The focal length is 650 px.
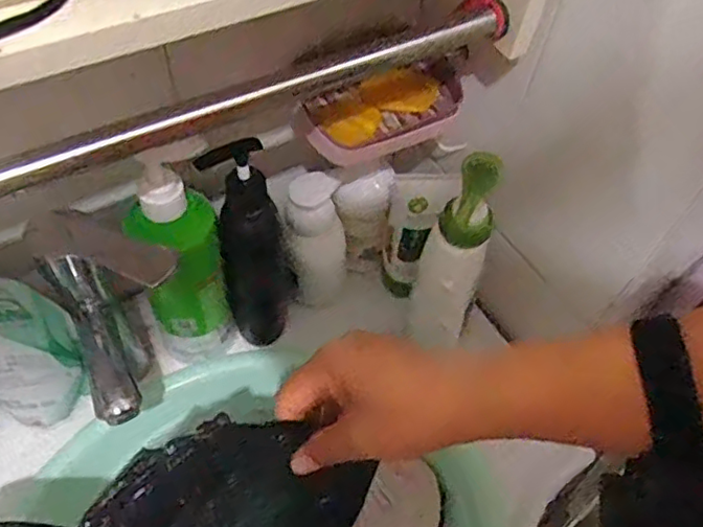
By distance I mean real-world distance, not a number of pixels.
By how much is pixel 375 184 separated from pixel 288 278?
4.39 inches

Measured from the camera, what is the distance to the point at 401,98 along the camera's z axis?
495mm

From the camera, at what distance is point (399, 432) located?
32.4 cm

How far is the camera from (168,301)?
0.504 meters

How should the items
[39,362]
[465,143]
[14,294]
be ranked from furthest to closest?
[465,143] → [39,362] → [14,294]

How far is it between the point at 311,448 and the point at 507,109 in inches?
11.54

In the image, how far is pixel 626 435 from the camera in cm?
29.0

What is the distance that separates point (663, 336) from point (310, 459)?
326 mm

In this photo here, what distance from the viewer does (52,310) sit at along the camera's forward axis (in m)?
0.449

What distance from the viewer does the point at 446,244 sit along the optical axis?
45.7 cm

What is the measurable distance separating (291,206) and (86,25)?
0.285 metres

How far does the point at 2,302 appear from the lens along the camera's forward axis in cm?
43.8

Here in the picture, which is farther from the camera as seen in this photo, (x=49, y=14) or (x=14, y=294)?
(x=14, y=294)

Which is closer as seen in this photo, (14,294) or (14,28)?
(14,28)

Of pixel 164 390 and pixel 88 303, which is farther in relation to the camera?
pixel 164 390

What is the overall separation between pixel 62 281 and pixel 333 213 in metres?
0.218

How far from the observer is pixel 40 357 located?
47.9 cm

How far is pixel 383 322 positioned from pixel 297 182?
241 millimetres

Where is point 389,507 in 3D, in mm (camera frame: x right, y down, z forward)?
(28, 182, 480)

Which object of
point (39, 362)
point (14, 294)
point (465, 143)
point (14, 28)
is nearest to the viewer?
point (14, 28)

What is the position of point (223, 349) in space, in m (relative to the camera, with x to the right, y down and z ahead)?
(-0.113, 0.076, 0.567)

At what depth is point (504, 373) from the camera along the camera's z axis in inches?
13.09

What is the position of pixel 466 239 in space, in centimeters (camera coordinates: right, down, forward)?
(8.0, -1.6, 44.8)
